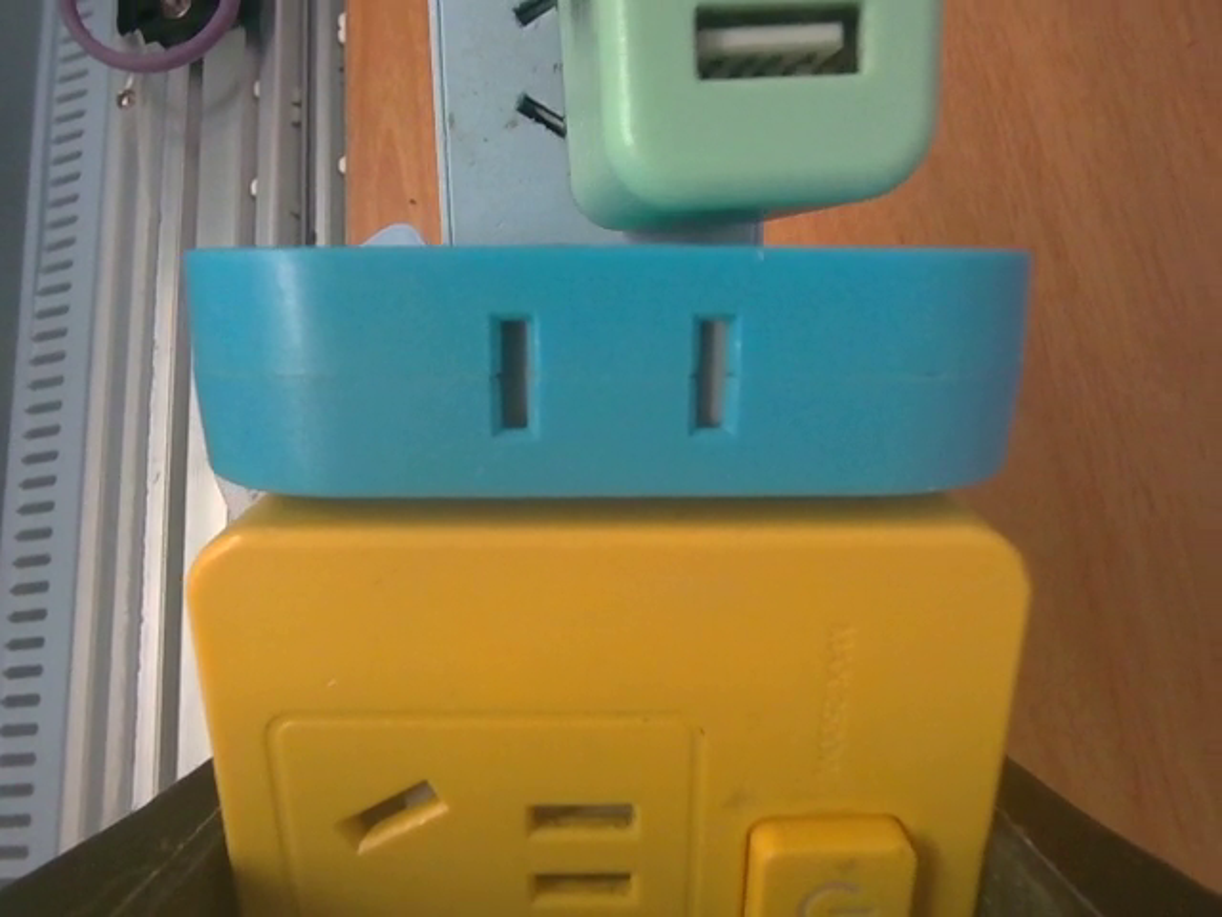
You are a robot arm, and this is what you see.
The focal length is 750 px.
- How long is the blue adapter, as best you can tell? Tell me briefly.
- I make the blue adapter about 6 cm.
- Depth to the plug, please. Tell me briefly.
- About 5 cm.
